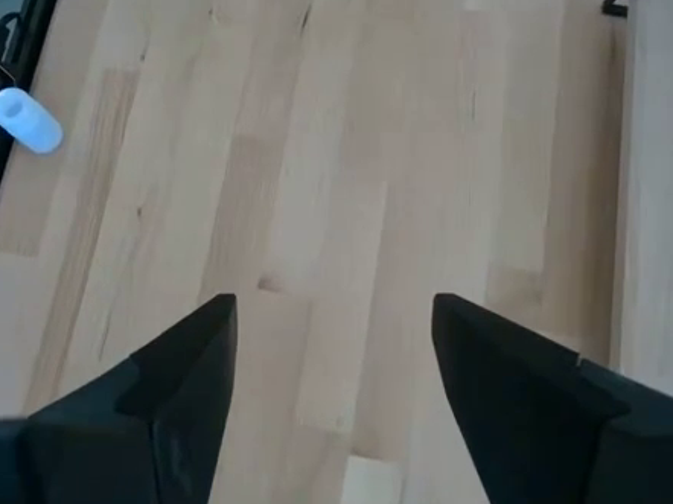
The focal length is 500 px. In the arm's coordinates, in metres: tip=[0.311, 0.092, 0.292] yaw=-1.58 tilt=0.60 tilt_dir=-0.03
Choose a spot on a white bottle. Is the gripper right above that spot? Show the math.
White bottle: pixel (17, 113)
Where the gripper would land: (291, 341)
Error right in the picture ≈ -0.212 m
Error up in the picture ≈ 0.169 m
Picture right, in the arm's axes = (cos(yaw), sin(yaw)) = (cos(-1.58), sin(-1.58)) = (-0.009, -1.000)
Picture up, in the arm's axes = (-sin(yaw), cos(yaw)) = (1.000, -0.009)
Move = error right * picture right + error up * picture up = -0.212 * (-0.009, -1.000) + 0.169 * (1.000, -0.009) = (0.171, 0.210) m
Goal = tip + move = (0.311, 0.092) + (0.171, 0.210) = (0.482, 0.302) m
Distance to move = sqrt(0.171^2 + 0.210^2) = 0.271 m
Lined up (within 0.02 m)? 0.271 >= 0.02, so no
